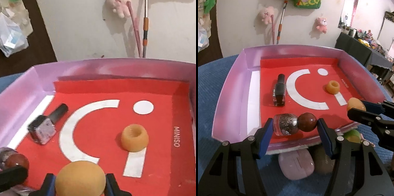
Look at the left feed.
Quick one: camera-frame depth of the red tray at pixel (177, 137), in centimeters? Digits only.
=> 19.5
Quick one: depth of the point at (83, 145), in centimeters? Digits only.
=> 21.5
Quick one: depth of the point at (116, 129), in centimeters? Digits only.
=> 22.9
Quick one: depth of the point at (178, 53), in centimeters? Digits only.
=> 118.8
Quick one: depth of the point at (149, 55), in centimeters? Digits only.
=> 127.5
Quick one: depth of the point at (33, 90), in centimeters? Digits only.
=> 33.3
